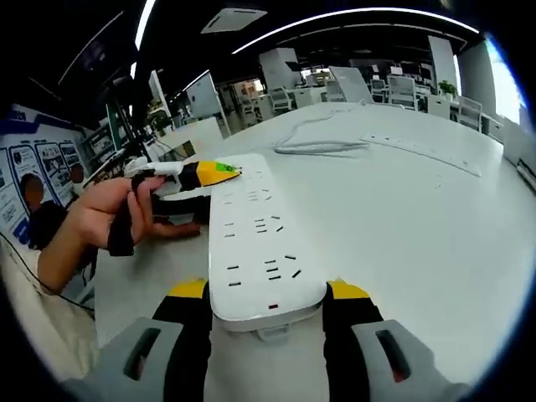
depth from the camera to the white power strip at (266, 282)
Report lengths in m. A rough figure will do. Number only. 0.10
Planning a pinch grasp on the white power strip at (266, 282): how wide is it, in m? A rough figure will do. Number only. 0.07
